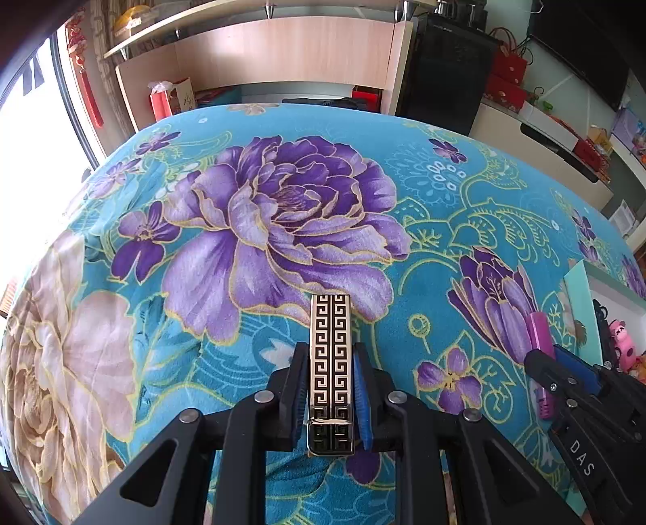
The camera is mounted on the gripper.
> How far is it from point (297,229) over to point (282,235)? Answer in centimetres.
1
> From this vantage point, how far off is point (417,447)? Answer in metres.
0.05
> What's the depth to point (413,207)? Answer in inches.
7
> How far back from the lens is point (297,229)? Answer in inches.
6
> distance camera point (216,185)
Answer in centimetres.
18
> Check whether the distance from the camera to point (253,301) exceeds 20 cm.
No
